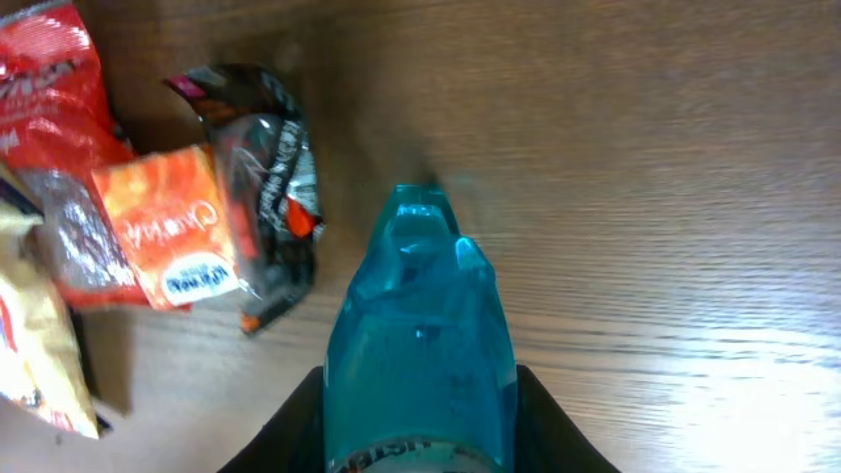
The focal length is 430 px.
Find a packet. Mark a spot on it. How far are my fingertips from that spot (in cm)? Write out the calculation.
Where the fingertips would meet: at (415, 391), depth ≈ 9.5 cm
Packet: at (238, 97), depth ≈ 19.1 cm
Forward = object depth - fingertip depth = 19.1 - 9.5 = 9.6 cm
Right of the fingertips ≈ -8.0 cm
Down from the fingertips ≈ -9.7 cm
Straight-line distance = √(forward² + right² + down²) = √(9.6² + (-8.0)² + (-9.7)²) = 15.8 cm
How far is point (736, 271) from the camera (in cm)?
17.2
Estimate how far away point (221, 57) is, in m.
0.208
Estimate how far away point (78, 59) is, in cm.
20.1
